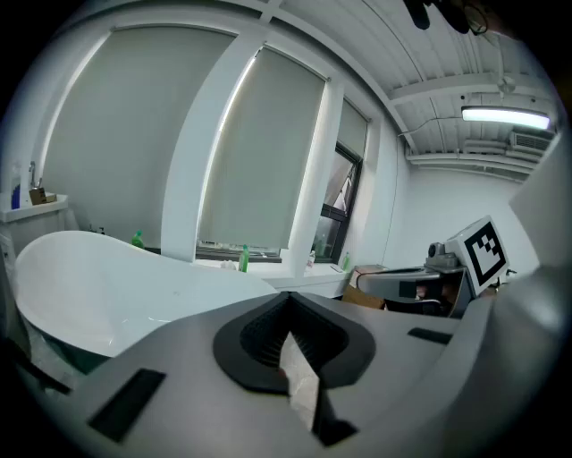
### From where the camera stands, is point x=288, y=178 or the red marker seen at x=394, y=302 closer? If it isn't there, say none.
none

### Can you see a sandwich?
No.

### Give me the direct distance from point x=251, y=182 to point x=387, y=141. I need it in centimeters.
Roughly 193.5cm.

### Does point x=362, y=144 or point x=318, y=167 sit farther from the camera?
Point x=362, y=144.

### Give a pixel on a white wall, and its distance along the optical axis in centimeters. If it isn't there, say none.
x=185, y=179, 64.1cm

